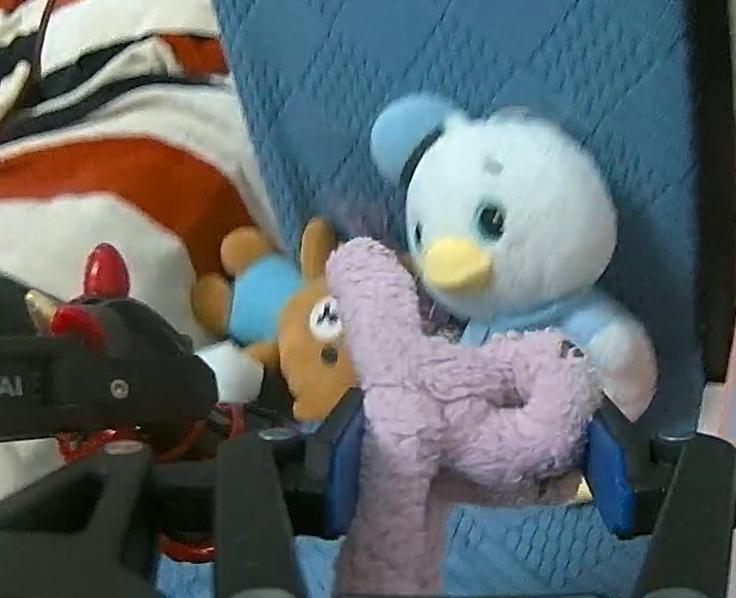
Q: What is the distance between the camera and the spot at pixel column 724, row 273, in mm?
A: 385
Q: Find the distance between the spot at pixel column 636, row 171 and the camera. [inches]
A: 15
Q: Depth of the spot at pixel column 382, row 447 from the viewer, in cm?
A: 12
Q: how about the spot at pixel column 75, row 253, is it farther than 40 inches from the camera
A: No
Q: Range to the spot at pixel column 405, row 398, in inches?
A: 5
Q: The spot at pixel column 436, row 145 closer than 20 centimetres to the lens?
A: No
